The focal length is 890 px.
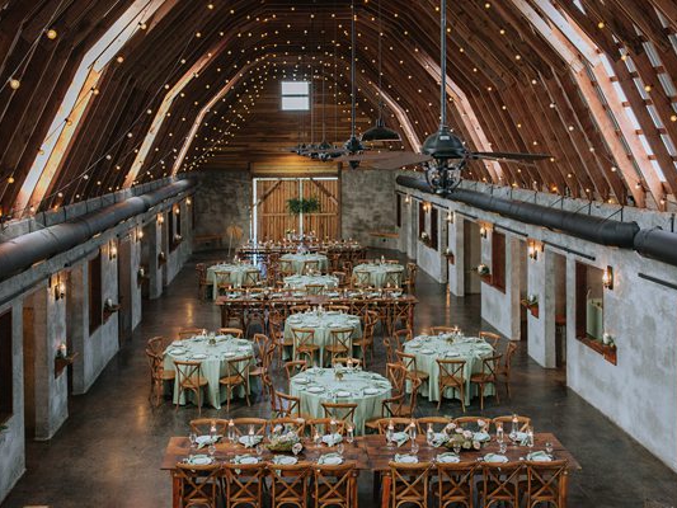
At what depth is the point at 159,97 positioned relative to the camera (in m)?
17.5

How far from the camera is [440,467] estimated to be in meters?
9.23

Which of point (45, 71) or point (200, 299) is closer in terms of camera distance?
point (45, 71)

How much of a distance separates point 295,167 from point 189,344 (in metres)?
22.1

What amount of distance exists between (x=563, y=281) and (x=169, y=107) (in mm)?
9334

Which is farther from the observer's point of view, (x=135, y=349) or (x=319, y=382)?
(x=135, y=349)

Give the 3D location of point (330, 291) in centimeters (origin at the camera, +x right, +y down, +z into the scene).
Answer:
(-18, 89, 2105)

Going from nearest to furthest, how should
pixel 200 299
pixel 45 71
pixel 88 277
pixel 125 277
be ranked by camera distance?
pixel 45 71
pixel 88 277
pixel 125 277
pixel 200 299

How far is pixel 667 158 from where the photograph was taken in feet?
36.5

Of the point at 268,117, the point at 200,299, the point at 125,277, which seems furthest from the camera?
the point at 268,117

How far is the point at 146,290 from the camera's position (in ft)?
86.0

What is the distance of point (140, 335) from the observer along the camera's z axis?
67.3 ft

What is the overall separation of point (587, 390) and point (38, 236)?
9.12 metres

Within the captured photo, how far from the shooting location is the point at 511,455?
9.54m

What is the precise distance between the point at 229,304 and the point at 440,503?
11.0 meters

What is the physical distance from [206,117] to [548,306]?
14134mm

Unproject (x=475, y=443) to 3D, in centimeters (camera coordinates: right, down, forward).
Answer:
(150, 208, 969)

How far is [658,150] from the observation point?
437 inches

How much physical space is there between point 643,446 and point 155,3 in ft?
30.0

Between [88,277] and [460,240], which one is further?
[460,240]

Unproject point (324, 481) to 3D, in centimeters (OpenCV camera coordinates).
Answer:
(-16, 259, 1006)

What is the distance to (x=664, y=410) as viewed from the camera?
38.8 feet

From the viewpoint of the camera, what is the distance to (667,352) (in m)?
11.9
